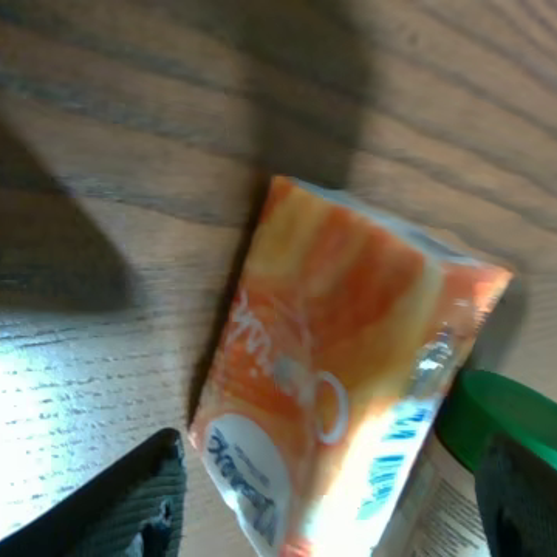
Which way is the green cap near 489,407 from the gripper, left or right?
It's right for the green cap near 489,407.
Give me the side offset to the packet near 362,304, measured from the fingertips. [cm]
Roughly 0.7 cm right.
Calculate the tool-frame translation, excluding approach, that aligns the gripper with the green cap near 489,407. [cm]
Shift 6.2 cm right and 5.4 cm down.
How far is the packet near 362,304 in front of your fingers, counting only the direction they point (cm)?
0.6 cm from the fingertips.
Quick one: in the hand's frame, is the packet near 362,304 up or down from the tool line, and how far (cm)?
Moving 3.0 cm up aligns it.
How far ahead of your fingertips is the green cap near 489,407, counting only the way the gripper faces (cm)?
About 7.7 cm along the axis.
